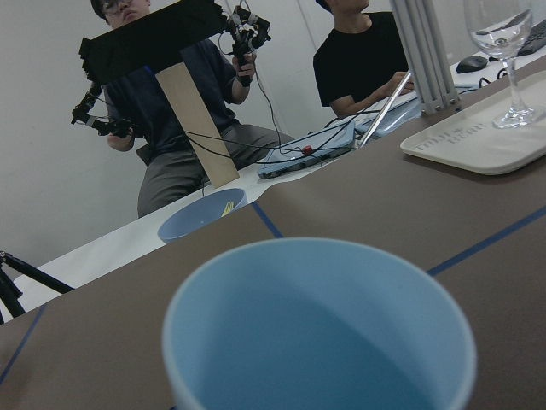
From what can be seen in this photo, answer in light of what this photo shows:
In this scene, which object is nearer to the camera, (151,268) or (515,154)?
(515,154)

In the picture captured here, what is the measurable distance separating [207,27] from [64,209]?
1674 mm

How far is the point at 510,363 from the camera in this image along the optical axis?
0.251 meters

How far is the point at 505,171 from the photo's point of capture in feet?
1.471

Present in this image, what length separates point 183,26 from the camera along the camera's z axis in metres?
1.145

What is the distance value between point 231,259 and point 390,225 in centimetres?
32.2

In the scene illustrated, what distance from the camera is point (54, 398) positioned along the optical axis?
41.9cm

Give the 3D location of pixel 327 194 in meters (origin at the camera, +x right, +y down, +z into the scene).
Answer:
(0.083, -0.020, 0.610)

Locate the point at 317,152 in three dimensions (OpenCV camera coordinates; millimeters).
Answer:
(122, -150, 1088)

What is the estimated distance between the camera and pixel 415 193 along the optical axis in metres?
0.499

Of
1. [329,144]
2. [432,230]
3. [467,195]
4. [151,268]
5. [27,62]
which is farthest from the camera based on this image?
[27,62]

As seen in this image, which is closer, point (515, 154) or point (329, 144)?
point (515, 154)

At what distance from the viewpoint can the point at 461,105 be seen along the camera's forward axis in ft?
2.345

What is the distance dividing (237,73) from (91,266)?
0.860 metres

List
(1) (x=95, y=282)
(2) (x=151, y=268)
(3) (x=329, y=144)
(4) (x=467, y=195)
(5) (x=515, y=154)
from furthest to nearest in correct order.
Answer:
(3) (x=329, y=144) > (1) (x=95, y=282) > (2) (x=151, y=268) > (5) (x=515, y=154) > (4) (x=467, y=195)

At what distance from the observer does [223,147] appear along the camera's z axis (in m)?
1.261

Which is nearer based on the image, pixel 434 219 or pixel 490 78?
pixel 434 219

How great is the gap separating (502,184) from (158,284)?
457 mm

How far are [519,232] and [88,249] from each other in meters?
1.212

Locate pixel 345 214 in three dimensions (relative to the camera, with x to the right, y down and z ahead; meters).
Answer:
(0.095, 0.010, 0.525)

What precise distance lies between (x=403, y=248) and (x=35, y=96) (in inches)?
93.32

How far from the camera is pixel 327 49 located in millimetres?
1665

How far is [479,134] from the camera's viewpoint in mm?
573
